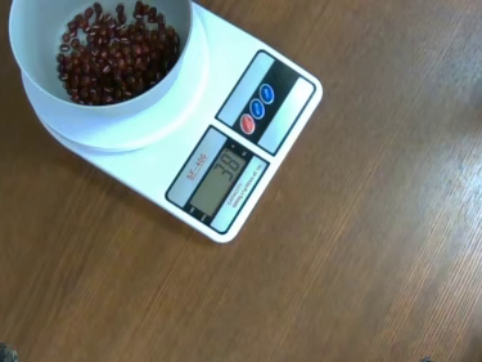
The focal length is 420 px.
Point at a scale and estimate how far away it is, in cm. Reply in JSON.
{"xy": [194, 152], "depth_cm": 32.2}
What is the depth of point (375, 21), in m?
0.35
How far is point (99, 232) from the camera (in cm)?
34.0
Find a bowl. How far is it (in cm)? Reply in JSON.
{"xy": [40, 18], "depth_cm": 29.2}
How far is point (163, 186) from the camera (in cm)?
32.0
